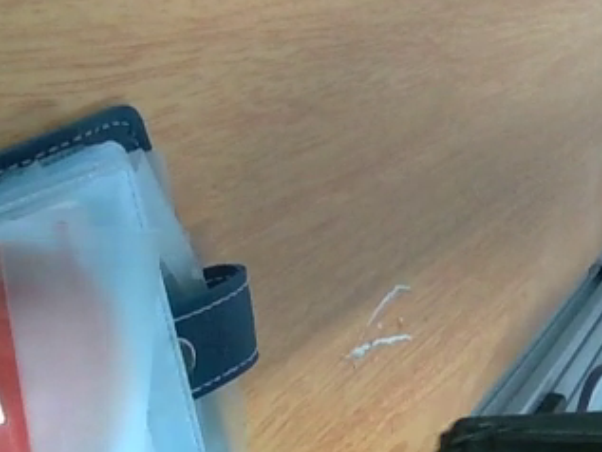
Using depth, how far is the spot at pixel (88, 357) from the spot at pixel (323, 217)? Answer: The actual distance between the spot at pixel (88, 357) and the spot at pixel (323, 217) is close to 105mm.
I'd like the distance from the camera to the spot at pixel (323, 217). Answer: The distance from the camera to the spot at pixel (323, 217) is 221mm.
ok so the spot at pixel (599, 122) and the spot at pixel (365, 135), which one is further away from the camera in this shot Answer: Of the spot at pixel (599, 122) and the spot at pixel (365, 135), the one with the larger depth is the spot at pixel (599, 122).
